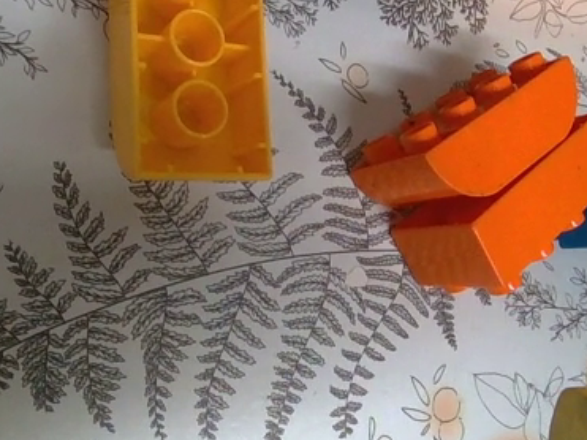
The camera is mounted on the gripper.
Question: Can you see whether point <518, 428> or the yellow brick near <189, 53> is farther from the camera?
Answer: It's point <518, 428>.

Question: How far off is point <386, 60> from whoever took this picture? [cm] Round it.
Answer: It's roughly 19 centimeters from the lens.

Question: Range to point <445, 246>? [cm] Round it.
Answer: Roughly 17 centimeters.

Question: Give an estimate of the distance between the yellow brick near <189, 53> and point <323, 276>. [cm] Round it.
Answer: They're about 7 centimeters apart.

Question: Which sits further from the lens, point <138, 189> or point <323, 276>?
Answer: Point <323, 276> is the more distant one.

Question: How much distance separates the camera from point <21, 277>? [cm] Round it.
Answer: Point <21, 277> sits about 13 centimeters away.

Question: Checking: how far is point <345, 121> from my camera right now? [cm] Round it.
Answer: Maybe 18 centimeters.

